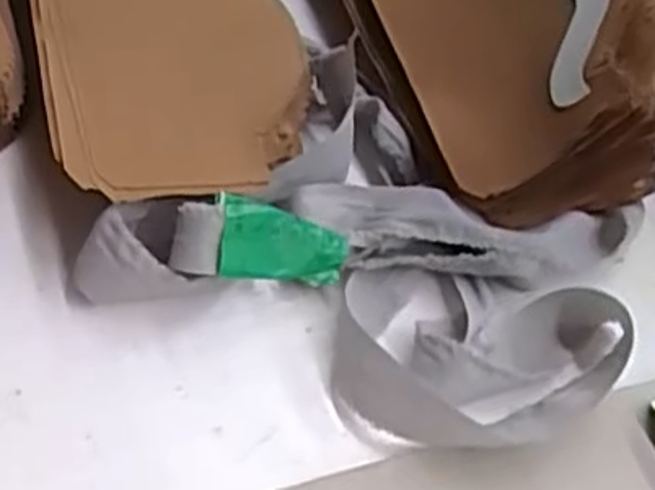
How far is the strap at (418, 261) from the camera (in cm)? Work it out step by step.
Endpoints: (106, 207), (559, 433)
Real size ≈ 21.4 cm
Size in the image = √((559 − 106)² + (433 − 207)²) = 506 px
Focal length ≈ 950 px
Distance = focal length × real size / size in the image = 950 × 21.4 / 506 = 40.2 cm
